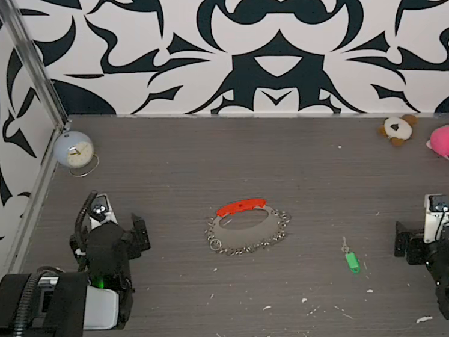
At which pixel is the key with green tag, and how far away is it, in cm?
(352, 260), 97.3 cm
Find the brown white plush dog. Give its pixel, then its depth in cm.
(397, 130), 118.2 cm
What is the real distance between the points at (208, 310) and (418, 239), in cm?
43.2
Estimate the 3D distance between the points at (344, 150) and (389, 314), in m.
0.440
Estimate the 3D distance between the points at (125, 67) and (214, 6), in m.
0.293
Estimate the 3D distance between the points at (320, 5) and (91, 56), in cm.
57.6
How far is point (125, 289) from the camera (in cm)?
75.4
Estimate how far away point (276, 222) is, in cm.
101.2
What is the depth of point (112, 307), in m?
0.682
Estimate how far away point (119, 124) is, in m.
1.301
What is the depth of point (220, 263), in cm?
97.0
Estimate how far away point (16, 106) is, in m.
1.077
